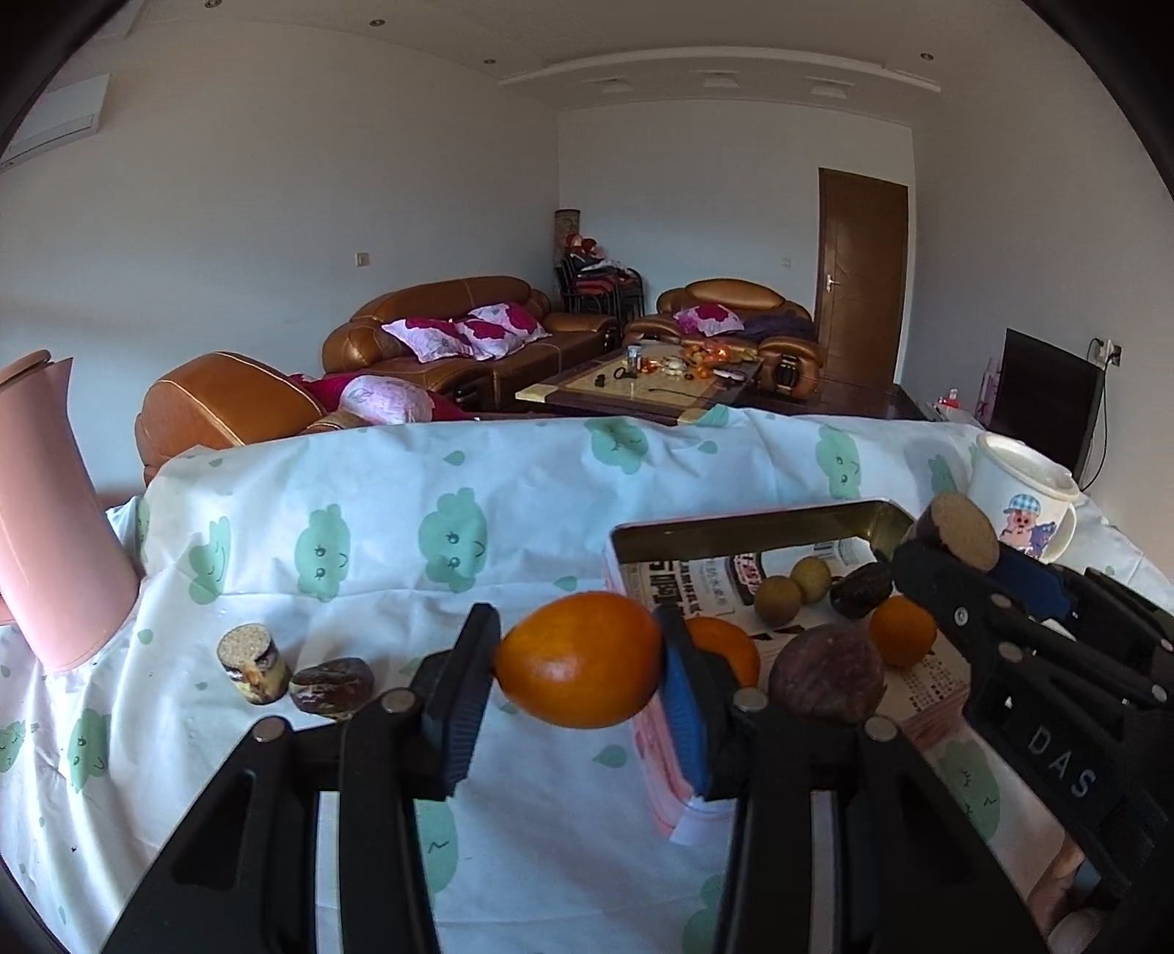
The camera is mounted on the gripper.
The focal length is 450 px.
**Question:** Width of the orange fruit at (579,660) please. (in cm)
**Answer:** 4 cm or so.

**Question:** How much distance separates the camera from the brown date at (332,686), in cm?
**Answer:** It's about 16 cm away.

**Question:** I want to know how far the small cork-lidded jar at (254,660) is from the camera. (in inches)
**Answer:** Somewhere near 6 in.

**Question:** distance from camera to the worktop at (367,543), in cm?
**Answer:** That's 27 cm.

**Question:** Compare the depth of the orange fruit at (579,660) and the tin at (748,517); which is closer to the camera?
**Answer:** The orange fruit is nearer the lens.

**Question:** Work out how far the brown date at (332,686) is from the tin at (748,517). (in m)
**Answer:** roughly 0.23 m

